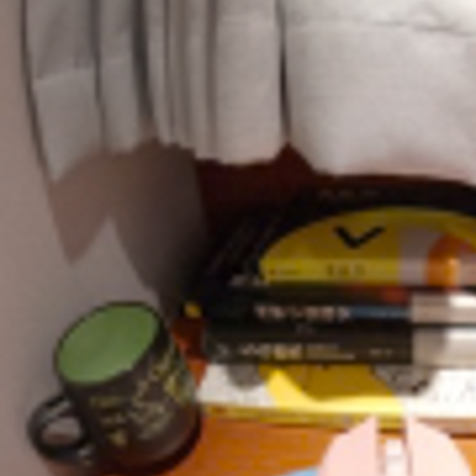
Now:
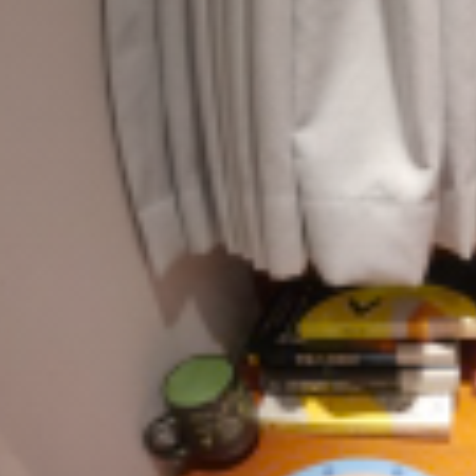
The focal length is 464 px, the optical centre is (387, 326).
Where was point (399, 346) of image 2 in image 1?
[413, 295]
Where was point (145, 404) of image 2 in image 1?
[31, 381]
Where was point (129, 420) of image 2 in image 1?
[7, 405]
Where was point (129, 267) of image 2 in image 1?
[14, 165]
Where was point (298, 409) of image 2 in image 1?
[258, 387]
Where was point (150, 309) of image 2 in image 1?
[44, 232]
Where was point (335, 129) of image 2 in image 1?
out of view
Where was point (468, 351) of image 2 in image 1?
out of view
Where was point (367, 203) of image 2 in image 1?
[405, 30]
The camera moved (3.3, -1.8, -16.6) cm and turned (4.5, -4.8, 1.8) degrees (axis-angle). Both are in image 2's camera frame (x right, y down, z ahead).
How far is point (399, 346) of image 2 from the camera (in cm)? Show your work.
Same point in image 1: (413, 295)
Lens distortion: small
With the camera's turn undone = (413, 295) rotated by (-4.5, 4.8, -1.8) degrees = (452, 330)
Shift in x = 452 − 399 = 53 px
Pixels from centre = 452 − 387 = 65 px
Depth = (focal length × move right − pixels from centre × move ahead) ÷ shift = (464 × 3.3 − 65 × (-16.6)) ÷ 53 = (1531.2 − (-1079)) ÷ 53 = 2610.2 ÷ 53 = 49.2 cm
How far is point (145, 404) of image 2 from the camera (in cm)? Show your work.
Same point in image 1: (31, 381)
Lens distortion: too large to triangulate
Depth ≈ 41.3 cm
